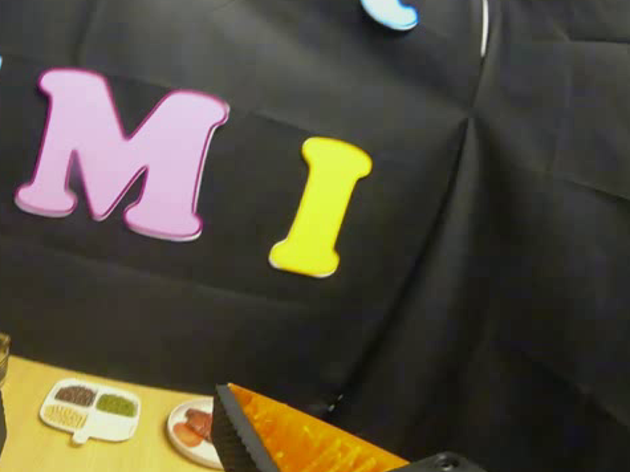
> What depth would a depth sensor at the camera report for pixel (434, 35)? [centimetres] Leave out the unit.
94.6
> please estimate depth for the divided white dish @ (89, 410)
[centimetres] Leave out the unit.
55.7
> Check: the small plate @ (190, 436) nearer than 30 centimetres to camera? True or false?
False
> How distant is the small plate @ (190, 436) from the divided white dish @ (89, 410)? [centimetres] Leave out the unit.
16.5
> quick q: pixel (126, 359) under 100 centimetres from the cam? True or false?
True
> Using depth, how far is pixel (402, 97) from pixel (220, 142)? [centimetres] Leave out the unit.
43.9
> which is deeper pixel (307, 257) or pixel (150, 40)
pixel (307, 257)
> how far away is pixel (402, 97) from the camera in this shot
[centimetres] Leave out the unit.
93.0
